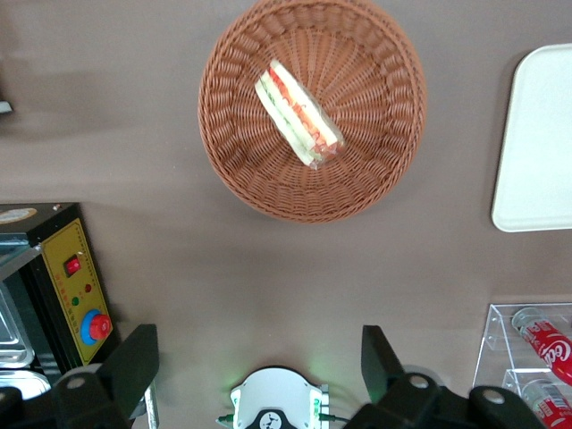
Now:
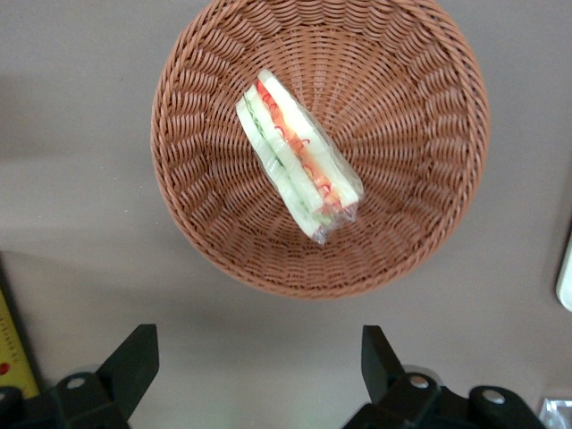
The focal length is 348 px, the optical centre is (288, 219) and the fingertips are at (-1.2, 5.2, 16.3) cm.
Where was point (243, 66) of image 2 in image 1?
[259, 58]
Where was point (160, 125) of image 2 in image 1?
[204, 100]
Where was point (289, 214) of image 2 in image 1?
[293, 163]
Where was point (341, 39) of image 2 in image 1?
[326, 37]
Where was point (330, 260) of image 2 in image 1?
[324, 196]
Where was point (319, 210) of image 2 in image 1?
[313, 148]
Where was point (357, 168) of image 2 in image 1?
[341, 127]
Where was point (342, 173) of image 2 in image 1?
[328, 126]
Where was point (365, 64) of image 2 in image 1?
[343, 53]
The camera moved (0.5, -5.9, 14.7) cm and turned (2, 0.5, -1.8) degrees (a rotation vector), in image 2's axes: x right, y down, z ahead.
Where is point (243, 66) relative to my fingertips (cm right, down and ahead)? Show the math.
In image 1: (259, 58)
Lens distortion: small, but the parallax is too slight for a reliable depth
Depth ≈ 31.7 cm
Right of the camera = (x − centre x) × depth ÷ focal length = (243 − 288) × 31.7 ÷ 348 = -4.1 cm
Down from the camera = (y − centre y) × depth ÷ focal length = (66 − 219) × 31.7 ÷ 348 = -13.9 cm
From the fingertips = (right, down, depth) − fingertips = (-4.1, -13.9, 31.7) − (-1.2, 5.2, 16.3) = (-2.9, -19.1, 15.4) cm
If I closed now, would that point be between the fingertips? no
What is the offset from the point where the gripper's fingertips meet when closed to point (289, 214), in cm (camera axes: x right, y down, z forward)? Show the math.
In image 1: (293, 163)
Lens distortion: small
With the camera's turn undone = (293, 163) rotated by (-2, -0.5, 1.8) degrees = (292, 176)
Disparity in y = 176 − 214 = -38 px
Pixels from centre = 176 − 219 = -43 px
Depth = (focal length × move down − pixels from centre × move ahead) ÷ disparity = (348 × (-5.9) − (-43) × 14.7) ÷ (-38) = (-2053.2 − (-632.1)) ÷ (-38) = -1421.1 ÷ (-38) = 37.4 cm
Right of the camera = (x − centre x) × depth ÷ focal length = (289 − 288) × 37.4 ÷ 348 = 0.1 cm
Down from the camera = (y − centre y) × depth ÷ focal length = (214 − 219) × 37.4 ÷ 348 = -0.5 cm
From the fingertips = (right, down, depth) − fingertips = (0.1, -0.5, 37.4) − (-1.2, 5.2, 16.3) = (1.3, -5.7, 21.1) cm
If I closed now, would that point be between the fingertips? no
